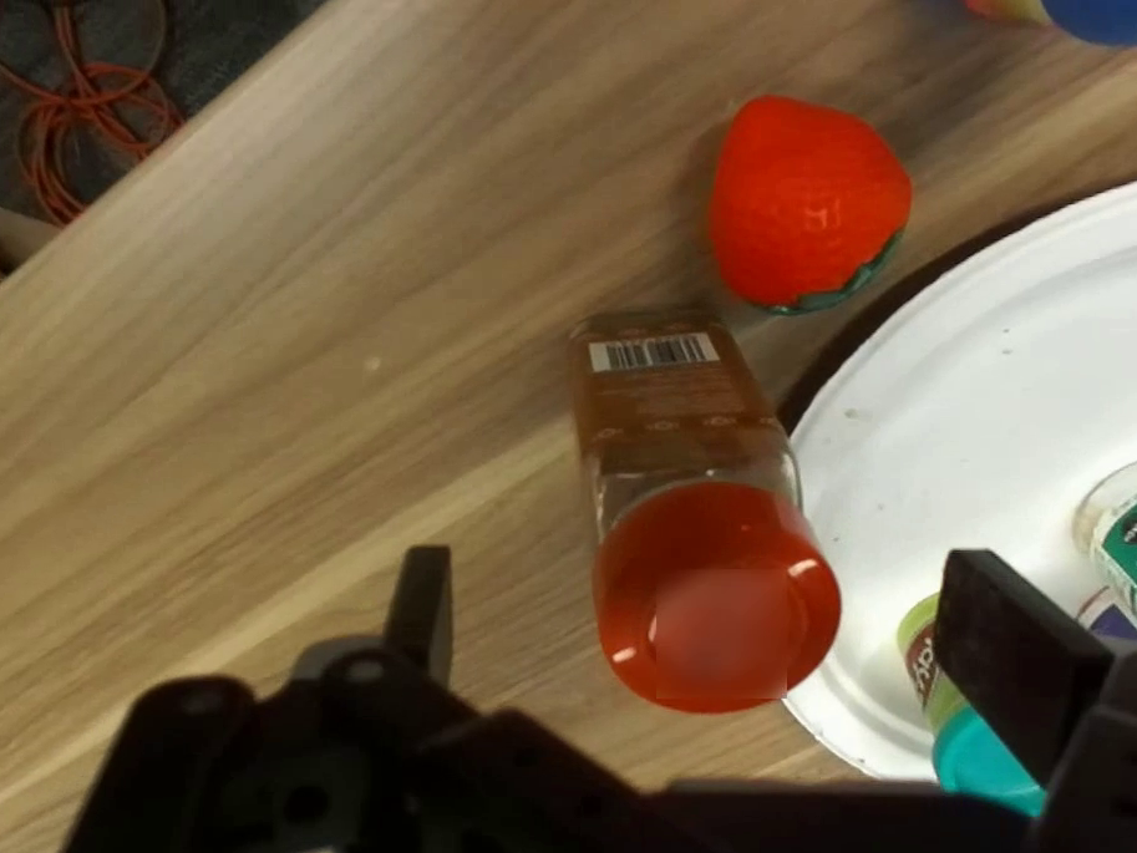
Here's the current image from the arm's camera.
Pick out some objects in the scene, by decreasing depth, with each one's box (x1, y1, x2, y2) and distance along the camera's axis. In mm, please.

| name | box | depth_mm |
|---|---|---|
| red plastic strawberry | [710, 96, 912, 314] | 193 |
| bottle with red cap | [570, 309, 841, 712] | 158 |

